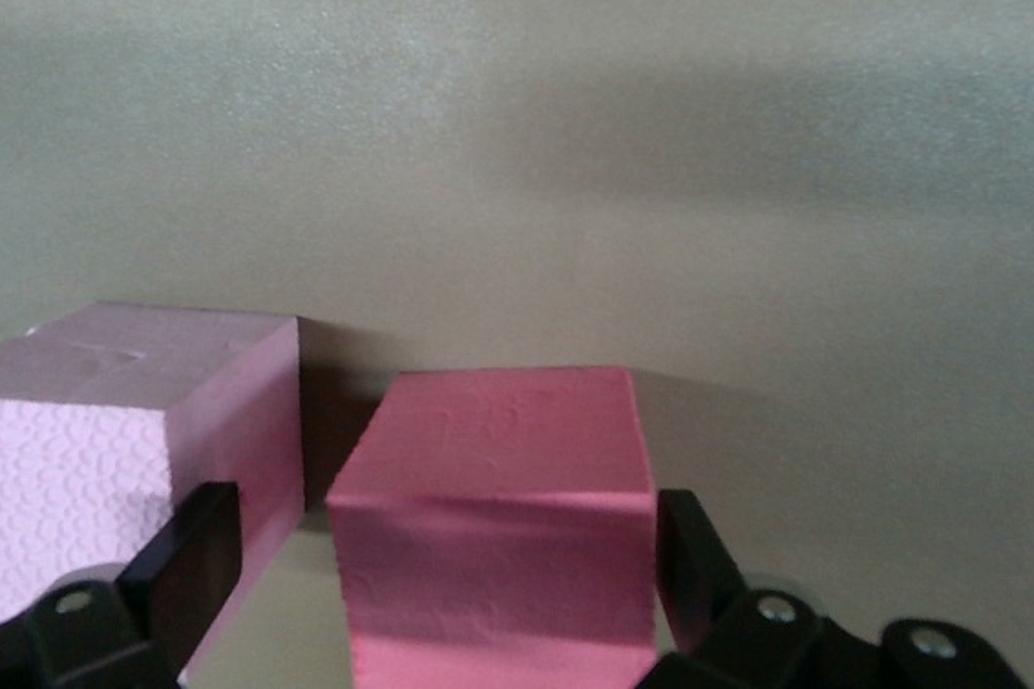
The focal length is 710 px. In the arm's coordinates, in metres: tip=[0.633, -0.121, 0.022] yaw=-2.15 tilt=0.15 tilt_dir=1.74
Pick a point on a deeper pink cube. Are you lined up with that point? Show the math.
Deeper pink cube: pixel (499, 507)
Going straight down, the gripper lands at: (449, 525)
Gap right in the image ≈ 0.017 m
Gap up in the image ≈ 0.024 m
Image right, in the arm's axes = (cos(yaw), sin(yaw)) = (cos(-2.15), sin(-2.15)) = (-0.547, -0.837)
Image up, in the arm's axes = (-sin(yaw), cos(yaw)) = (0.837, -0.547)
Move = gap right × image right + gap up × image up = 0.017 × (-0.547, -0.837) + 0.024 × (0.837, -0.547) = (0.011, -0.027) m
Target = tip + move = (0.633, -0.121) + (0.011, -0.027) = (0.644, -0.148) m
Distance to move = √(0.011² + (-0.027)²) = 0.029 m
Lined up (within 0.02 m)? 0.029 ≥ 0.02, so no
